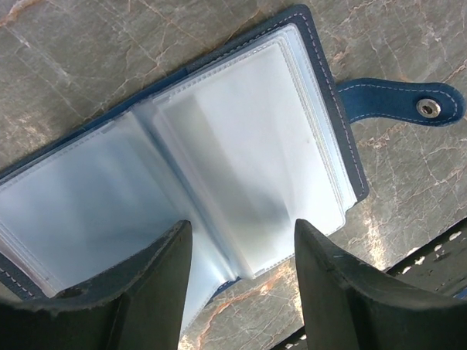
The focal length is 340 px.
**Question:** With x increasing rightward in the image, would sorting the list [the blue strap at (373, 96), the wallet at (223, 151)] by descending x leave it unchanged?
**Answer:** yes

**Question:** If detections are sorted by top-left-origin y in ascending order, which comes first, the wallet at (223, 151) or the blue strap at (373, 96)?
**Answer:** the blue strap

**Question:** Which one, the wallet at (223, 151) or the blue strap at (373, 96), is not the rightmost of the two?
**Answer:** the wallet

